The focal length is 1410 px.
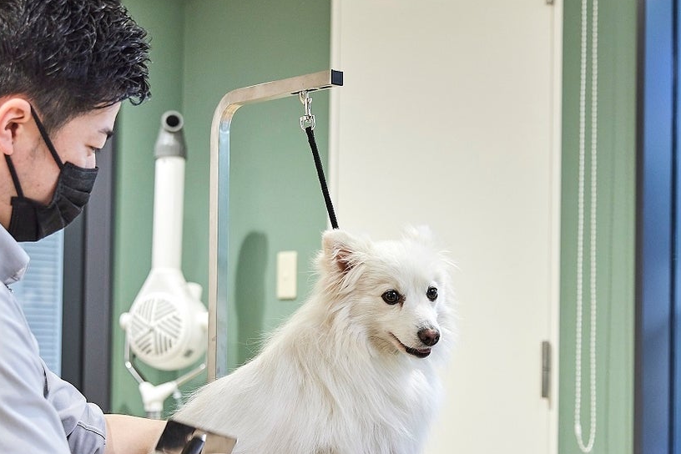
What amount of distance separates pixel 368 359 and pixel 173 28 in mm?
2806

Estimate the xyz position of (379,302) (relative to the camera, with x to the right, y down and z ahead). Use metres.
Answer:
(0.06, 0.12, 2.17)

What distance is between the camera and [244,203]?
452 cm

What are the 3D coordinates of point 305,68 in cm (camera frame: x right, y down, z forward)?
(-11, -48, 434)

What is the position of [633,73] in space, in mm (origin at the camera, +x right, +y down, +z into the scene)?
(725, -381, 3510)

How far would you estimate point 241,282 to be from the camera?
14.7ft

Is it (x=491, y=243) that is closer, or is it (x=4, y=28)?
(x=4, y=28)

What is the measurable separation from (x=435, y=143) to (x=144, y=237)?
1183mm

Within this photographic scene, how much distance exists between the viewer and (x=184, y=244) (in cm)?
473

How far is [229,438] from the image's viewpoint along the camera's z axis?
1586 millimetres

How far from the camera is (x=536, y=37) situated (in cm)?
371

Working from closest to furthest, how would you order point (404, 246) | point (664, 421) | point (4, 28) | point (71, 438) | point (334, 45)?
1. point (4, 28)
2. point (71, 438)
3. point (404, 246)
4. point (664, 421)
5. point (334, 45)

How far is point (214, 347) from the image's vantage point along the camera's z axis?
2565 millimetres

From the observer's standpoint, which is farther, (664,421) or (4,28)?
(664,421)

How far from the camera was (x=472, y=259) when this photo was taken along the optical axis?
3.79 m

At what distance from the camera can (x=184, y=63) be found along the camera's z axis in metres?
4.79

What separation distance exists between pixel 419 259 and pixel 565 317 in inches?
57.0

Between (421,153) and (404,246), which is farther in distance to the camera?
(421,153)

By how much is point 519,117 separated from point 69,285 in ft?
5.35

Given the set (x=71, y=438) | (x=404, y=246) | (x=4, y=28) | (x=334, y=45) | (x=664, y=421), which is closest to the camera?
(x=4, y=28)

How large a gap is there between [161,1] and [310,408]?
2.88 m

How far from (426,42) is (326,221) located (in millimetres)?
651

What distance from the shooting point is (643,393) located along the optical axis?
3.41 metres
